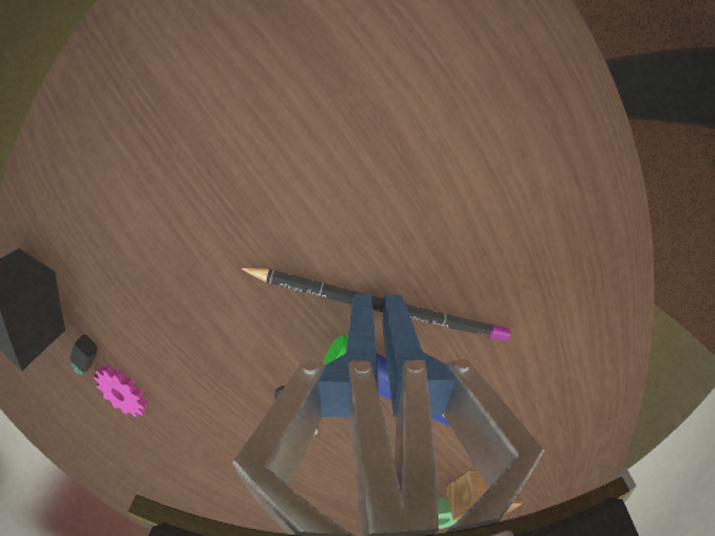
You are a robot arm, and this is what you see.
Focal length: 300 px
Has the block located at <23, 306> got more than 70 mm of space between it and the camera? Yes.
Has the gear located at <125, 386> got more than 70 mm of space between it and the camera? Yes.
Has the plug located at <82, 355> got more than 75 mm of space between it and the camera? Yes.
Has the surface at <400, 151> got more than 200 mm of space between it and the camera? No.
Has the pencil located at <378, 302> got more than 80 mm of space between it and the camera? Yes.
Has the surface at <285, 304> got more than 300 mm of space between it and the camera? No.
